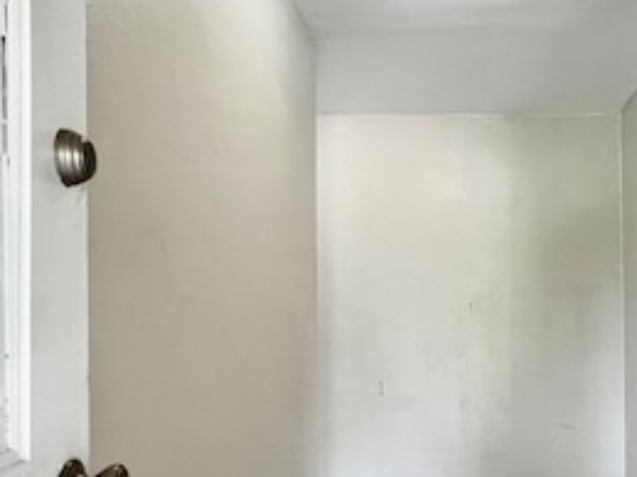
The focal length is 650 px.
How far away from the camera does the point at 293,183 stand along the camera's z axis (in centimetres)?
278

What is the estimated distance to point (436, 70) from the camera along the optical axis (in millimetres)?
3447

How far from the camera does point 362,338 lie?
4091 millimetres

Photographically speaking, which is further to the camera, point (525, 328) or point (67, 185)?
point (525, 328)

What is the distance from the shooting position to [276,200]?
2548 millimetres

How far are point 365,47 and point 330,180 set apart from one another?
1.15 m

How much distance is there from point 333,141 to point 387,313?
3.69 feet

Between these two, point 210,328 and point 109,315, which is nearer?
point 109,315

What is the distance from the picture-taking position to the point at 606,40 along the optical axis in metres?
2.95

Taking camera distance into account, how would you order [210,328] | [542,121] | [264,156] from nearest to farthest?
[210,328], [264,156], [542,121]

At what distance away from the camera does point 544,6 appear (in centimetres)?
268

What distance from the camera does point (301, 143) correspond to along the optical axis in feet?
9.56

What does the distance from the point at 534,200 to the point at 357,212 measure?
1.11 m

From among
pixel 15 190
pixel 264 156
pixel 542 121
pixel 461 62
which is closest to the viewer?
pixel 15 190

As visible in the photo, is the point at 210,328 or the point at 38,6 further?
the point at 210,328

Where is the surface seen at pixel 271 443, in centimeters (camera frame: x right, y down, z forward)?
(-15, 74, 234)

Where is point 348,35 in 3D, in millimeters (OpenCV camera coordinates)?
(173, -894, 3135)

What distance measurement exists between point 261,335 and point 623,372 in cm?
248

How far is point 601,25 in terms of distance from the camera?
2.82 metres

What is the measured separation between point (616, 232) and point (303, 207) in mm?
2079

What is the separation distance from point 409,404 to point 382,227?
3.69 feet

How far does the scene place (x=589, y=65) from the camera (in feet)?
10.6

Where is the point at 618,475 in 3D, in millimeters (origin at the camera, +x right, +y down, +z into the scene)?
(1837, 1452, 3559)
